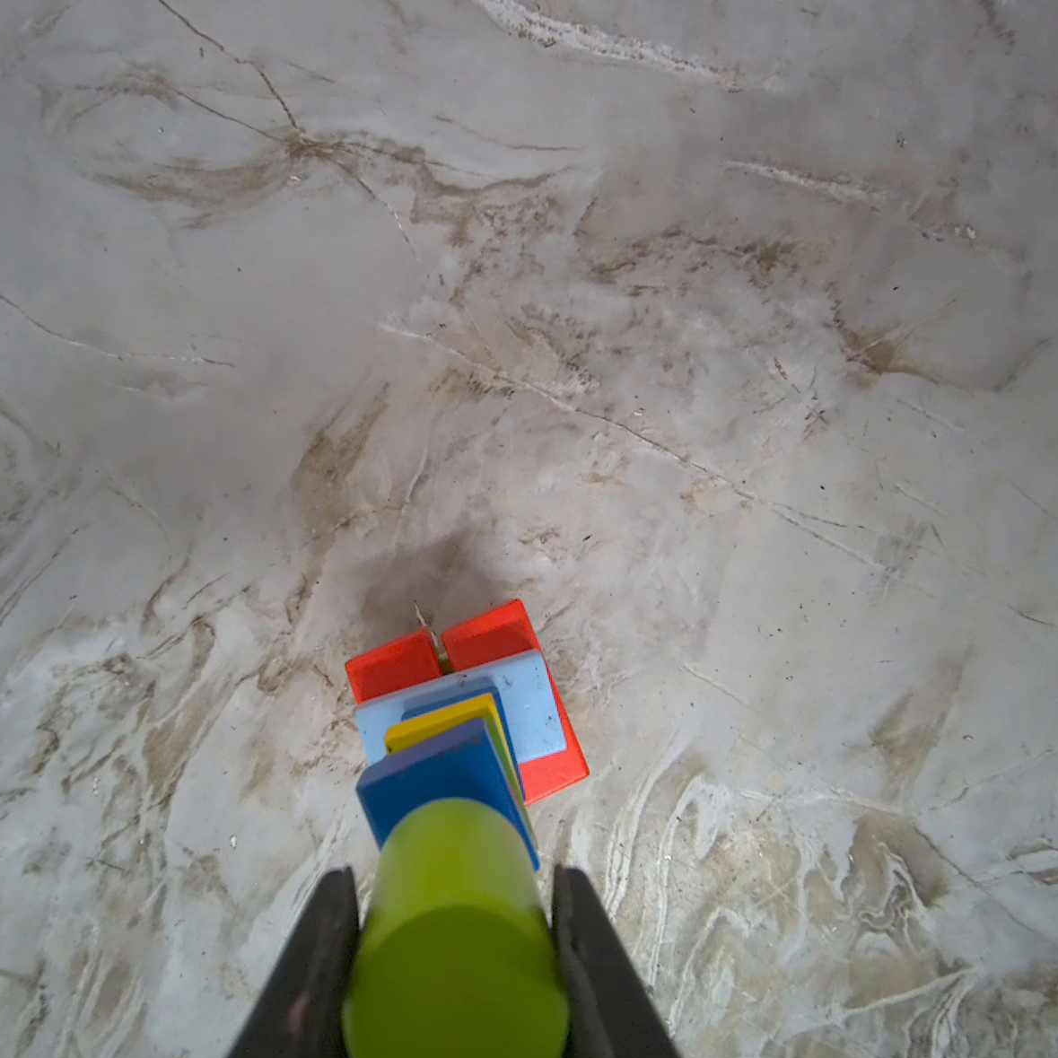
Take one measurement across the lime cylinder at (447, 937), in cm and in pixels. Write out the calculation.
Physical size ≈ 2.5 cm
Edges: (361, 937), (550, 937)
Size in pixels = 550 − 361 = 189 px
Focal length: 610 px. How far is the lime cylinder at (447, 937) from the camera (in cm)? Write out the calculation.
Distance = focal length × physical size ÷ size in pixels = 610 × 2.5 ÷ 189 = 8.1 cm
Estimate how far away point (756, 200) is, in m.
0.256
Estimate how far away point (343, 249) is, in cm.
25.4
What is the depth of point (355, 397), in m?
0.251
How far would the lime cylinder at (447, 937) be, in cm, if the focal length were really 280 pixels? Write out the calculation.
Distance = focal length × physical size ÷ size in pixels = 280 × 2.5 ÷ 189 = 3.7 cm
